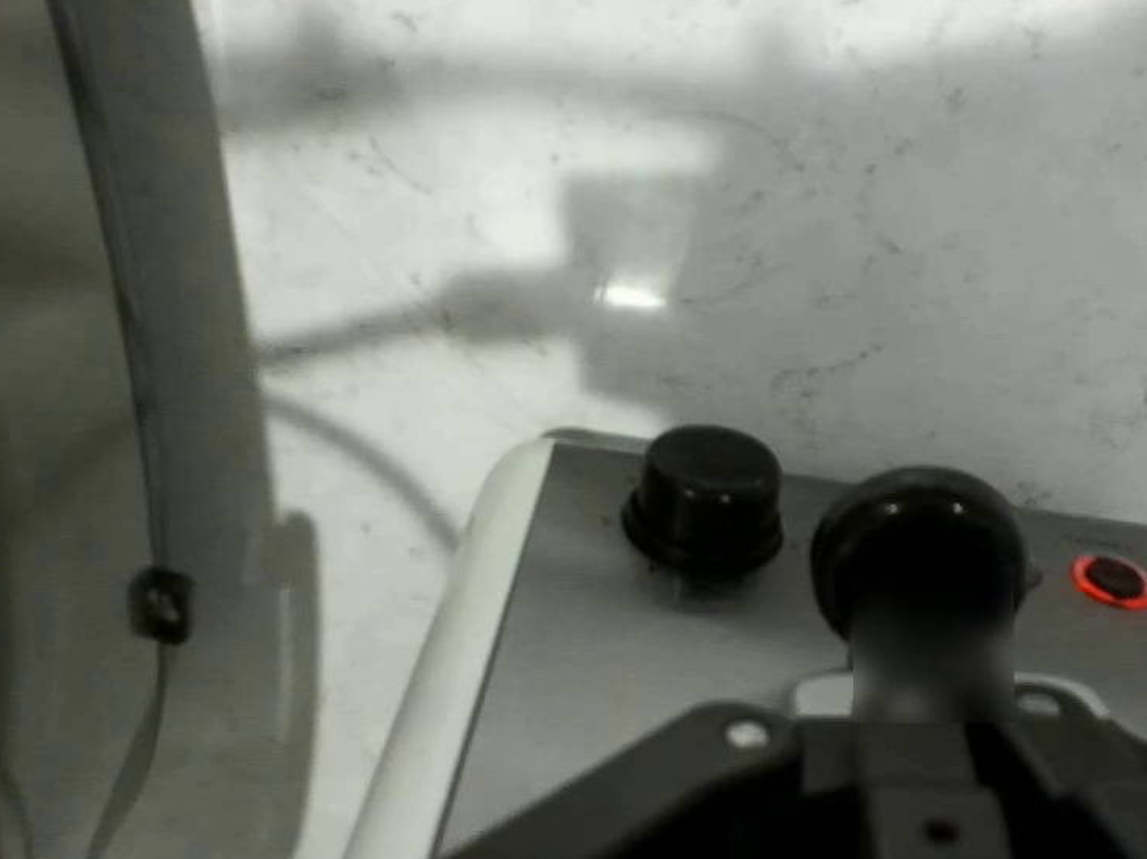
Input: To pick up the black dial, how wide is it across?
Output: approx. 2.7 cm
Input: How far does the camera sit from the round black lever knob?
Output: approx. 16.3 cm
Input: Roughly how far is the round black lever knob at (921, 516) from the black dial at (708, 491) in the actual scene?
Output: approx. 4.3 cm
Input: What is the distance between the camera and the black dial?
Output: approx. 19.3 cm
